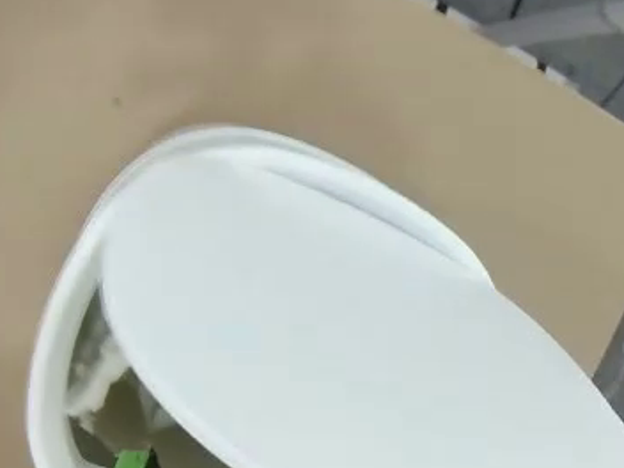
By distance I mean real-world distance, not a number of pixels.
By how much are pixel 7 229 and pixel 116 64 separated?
0.287 ft

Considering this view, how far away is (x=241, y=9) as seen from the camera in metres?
0.277

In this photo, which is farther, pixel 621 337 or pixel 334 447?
pixel 621 337

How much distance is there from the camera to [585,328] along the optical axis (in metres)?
0.352

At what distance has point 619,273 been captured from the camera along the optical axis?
0.349 meters

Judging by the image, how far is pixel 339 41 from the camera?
289 millimetres

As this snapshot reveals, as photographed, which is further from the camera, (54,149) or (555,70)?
(555,70)

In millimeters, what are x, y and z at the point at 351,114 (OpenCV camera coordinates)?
(18, -56, 298)

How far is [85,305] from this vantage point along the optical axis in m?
0.162

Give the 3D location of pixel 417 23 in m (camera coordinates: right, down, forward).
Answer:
(0.047, -0.100, 0.294)

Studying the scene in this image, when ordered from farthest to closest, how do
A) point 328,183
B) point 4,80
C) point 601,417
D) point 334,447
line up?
point 4,80, point 328,183, point 601,417, point 334,447

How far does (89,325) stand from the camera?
0.169 metres

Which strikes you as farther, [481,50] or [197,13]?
[481,50]

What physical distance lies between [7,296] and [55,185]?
0.187 feet

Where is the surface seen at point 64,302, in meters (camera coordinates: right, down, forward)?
(-0.063, 0.016, 0.155)

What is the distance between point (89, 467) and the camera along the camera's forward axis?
0.176 m

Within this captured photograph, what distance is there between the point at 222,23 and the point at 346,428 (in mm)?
235

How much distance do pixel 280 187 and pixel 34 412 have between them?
0.292 ft

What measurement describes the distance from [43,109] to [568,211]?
26.9 centimetres

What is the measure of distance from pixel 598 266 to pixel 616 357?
1264 mm

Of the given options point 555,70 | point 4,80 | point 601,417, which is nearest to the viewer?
point 601,417

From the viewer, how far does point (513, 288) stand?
335 millimetres

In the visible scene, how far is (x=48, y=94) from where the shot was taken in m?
0.267
